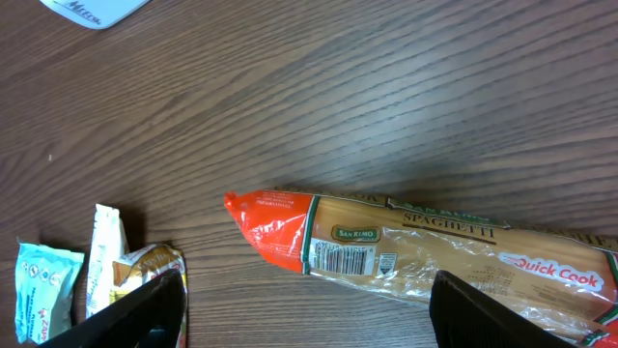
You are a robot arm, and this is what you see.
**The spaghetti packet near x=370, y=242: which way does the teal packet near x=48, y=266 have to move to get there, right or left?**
right

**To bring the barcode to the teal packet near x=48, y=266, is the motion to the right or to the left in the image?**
left

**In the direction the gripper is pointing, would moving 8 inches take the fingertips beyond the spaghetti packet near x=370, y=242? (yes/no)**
yes

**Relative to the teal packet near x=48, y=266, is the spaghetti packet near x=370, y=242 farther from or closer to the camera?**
closer

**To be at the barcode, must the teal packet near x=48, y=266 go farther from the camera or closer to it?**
closer

